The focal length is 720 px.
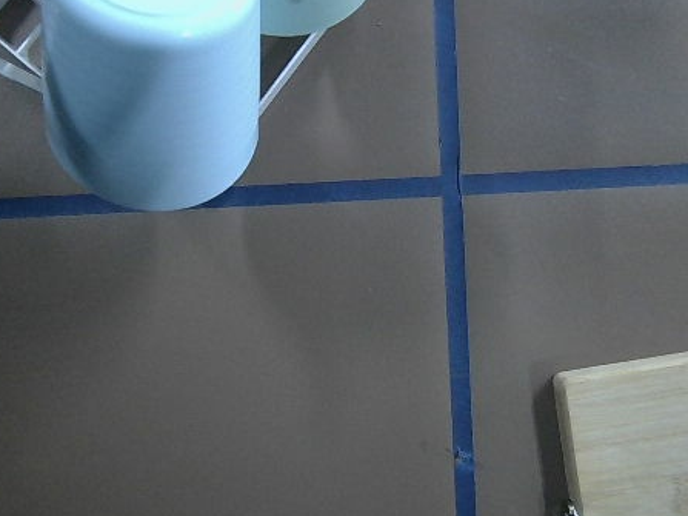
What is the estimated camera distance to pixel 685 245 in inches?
13.69

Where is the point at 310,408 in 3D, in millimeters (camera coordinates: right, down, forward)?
(-16, 74, 348)

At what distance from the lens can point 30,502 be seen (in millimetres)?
348

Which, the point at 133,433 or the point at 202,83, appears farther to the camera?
the point at 133,433

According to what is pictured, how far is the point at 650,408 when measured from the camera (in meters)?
0.336

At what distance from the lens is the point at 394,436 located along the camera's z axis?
1.144ft

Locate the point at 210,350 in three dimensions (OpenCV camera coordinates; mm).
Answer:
(-65, 45, 348)

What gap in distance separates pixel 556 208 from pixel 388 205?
8.1 centimetres

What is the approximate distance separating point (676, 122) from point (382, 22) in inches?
5.91

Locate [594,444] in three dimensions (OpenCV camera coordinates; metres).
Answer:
(0.118, 0.088, 0.336)

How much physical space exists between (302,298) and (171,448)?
0.097 meters

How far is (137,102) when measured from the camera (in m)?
0.206

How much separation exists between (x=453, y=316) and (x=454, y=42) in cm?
13.2

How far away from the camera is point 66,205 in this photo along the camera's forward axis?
0.346 meters

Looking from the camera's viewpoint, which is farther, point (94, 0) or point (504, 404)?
point (504, 404)

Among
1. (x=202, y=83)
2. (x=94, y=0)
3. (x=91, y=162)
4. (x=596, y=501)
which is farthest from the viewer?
(x=596, y=501)

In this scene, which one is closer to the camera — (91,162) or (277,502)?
(91,162)

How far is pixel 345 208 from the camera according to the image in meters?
0.347

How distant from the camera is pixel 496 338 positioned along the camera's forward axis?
0.348 metres

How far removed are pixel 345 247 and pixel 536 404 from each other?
12.1cm

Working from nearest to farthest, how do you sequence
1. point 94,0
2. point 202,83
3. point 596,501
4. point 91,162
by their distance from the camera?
point 94,0 → point 202,83 → point 91,162 → point 596,501

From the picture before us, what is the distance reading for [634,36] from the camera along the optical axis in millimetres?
346

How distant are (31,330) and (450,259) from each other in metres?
0.206
